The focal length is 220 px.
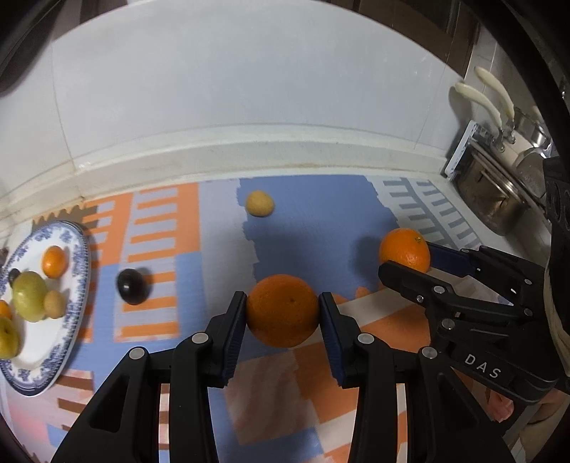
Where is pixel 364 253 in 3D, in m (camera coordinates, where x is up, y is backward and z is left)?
(-0.012, -0.220, -0.087)

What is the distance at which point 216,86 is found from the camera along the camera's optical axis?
0.200m

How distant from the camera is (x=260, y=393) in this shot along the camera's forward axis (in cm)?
12.5

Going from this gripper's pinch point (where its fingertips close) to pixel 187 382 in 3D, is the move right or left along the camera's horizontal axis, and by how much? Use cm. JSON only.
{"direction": "left", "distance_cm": 2.9}

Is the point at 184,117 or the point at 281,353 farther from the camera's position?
the point at 184,117

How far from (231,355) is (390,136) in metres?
0.401

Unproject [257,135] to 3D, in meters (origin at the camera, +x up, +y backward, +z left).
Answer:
(0.140, -0.264, 0.034)

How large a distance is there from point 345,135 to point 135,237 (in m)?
0.314

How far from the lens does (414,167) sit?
14.72 inches

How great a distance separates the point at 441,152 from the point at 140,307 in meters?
0.601

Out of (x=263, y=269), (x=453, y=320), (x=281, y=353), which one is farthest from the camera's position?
(x=263, y=269)

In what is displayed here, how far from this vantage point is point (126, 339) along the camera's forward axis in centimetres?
12.9

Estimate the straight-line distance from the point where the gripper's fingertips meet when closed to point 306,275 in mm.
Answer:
66

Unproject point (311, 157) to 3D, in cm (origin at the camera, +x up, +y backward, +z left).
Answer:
(12.4, -30.3, -4.2)

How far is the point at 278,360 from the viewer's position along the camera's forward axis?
14.2cm

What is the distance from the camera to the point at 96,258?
167mm

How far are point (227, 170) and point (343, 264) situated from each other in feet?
0.630

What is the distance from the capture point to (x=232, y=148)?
0.848 feet

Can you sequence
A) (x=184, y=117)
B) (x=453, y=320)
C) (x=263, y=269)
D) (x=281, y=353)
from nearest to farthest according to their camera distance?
1. (x=453, y=320)
2. (x=281, y=353)
3. (x=263, y=269)
4. (x=184, y=117)

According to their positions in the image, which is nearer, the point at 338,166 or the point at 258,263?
the point at 258,263

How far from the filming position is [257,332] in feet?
0.333

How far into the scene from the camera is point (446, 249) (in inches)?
5.39

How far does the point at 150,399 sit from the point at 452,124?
23.24 inches

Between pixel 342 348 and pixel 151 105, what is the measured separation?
291mm

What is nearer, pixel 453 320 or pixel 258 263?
pixel 453 320

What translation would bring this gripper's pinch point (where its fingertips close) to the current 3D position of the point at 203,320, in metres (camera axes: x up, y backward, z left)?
(-0.025, -0.023, 0.061)

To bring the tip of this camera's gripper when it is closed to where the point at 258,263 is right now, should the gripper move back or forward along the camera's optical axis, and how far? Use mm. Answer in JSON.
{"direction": "forward", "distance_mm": 65}
